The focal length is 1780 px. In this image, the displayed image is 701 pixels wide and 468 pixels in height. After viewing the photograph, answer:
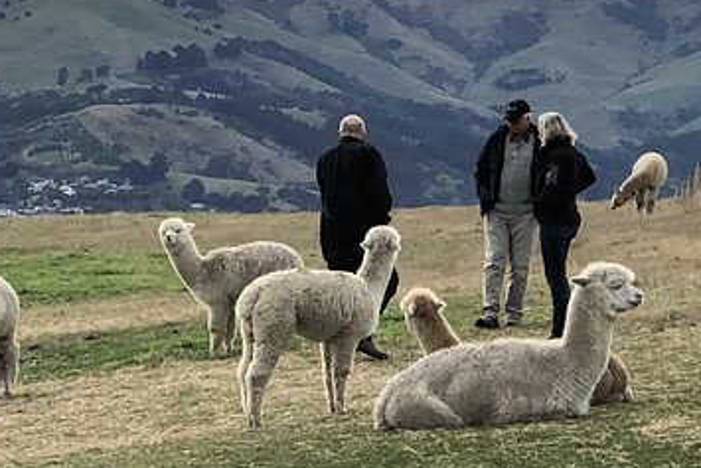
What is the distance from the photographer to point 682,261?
25647mm

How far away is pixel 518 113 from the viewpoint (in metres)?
18.9

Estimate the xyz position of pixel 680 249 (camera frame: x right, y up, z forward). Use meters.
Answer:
(5.00, -0.24, 27.38)

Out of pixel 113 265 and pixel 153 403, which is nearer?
pixel 153 403

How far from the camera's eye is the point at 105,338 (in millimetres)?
23401

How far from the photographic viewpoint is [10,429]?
53.7 ft

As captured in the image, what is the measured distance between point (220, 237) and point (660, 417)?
1005 inches

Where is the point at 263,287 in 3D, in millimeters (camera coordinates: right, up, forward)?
(-709, -435, 14544)

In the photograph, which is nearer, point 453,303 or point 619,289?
point 619,289

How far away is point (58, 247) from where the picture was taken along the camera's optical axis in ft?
124

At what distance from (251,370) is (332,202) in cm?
450

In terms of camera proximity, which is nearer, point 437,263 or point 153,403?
point 153,403

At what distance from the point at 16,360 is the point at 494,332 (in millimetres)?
5228

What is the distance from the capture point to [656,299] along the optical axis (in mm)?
21704

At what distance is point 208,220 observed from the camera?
135 feet

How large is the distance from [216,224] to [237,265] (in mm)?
20278

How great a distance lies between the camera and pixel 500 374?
13388 millimetres

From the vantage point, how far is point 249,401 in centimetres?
1444

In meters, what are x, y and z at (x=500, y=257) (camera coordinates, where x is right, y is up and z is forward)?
(1.65, -0.26, 19.72)

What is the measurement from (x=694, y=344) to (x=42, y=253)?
21554 mm

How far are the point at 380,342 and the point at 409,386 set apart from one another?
6445 millimetres

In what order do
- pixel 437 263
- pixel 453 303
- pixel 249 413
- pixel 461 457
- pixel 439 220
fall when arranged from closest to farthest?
pixel 461 457 → pixel 249 413 → pixel 453 303 → pixel 437 263 → pixel 439 220

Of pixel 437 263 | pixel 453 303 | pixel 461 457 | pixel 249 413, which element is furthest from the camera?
pixel 437 263
